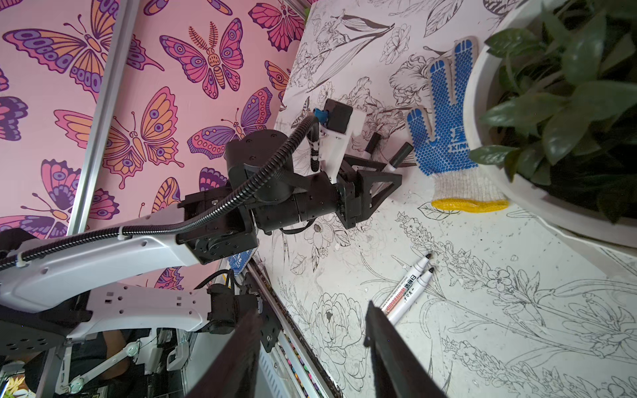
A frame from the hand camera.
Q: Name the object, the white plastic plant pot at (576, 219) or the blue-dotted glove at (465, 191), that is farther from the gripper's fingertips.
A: The blue-dotted glove.
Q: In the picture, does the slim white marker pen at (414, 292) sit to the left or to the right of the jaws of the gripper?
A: Right.
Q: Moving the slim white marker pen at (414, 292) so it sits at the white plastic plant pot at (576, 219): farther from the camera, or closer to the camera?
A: Closer.
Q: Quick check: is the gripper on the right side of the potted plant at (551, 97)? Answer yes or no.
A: No.
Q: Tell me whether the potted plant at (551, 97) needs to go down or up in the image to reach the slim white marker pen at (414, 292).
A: Down.
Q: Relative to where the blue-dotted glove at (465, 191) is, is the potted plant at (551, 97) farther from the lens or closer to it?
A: Closer.
